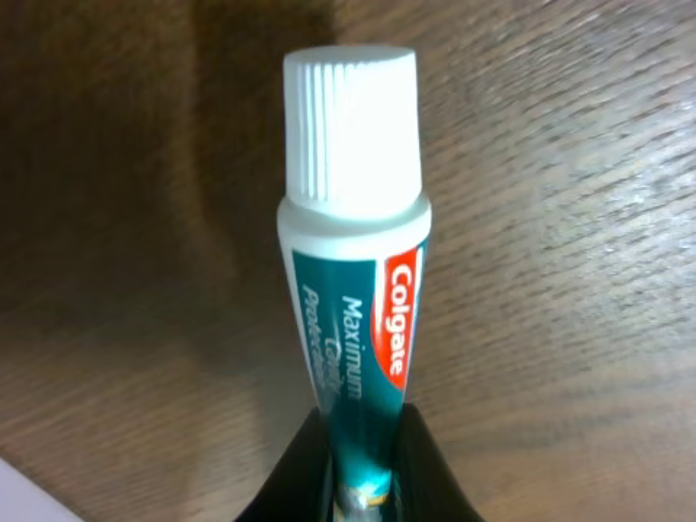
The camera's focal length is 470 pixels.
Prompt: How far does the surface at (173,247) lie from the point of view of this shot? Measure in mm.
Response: 87 millimeters

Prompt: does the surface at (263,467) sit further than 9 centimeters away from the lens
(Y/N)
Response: Y

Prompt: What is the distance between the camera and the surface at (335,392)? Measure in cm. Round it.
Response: 7 centimeters

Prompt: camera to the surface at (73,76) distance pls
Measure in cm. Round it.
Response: 7 centimeters

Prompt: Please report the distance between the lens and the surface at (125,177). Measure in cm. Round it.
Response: 8 centimeters

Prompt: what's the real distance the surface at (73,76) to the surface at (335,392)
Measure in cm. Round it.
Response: 6 centimeters

